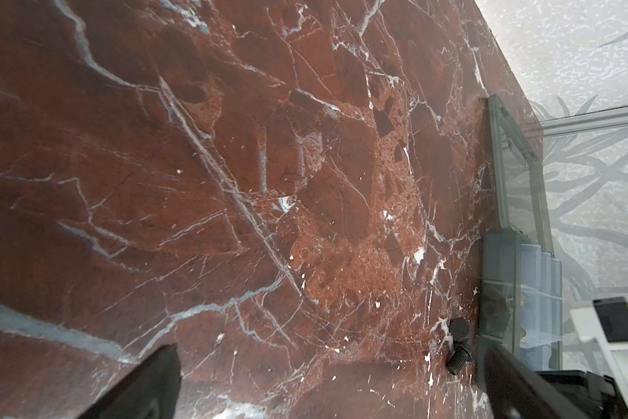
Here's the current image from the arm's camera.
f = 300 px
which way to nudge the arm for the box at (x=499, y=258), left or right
Right

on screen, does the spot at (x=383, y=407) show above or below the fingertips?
Below

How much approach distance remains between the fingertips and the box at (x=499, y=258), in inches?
~10.5 in

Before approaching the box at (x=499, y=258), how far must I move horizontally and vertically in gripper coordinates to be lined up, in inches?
8.8 in right / 6.9 in down

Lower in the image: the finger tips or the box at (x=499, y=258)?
The finger tips

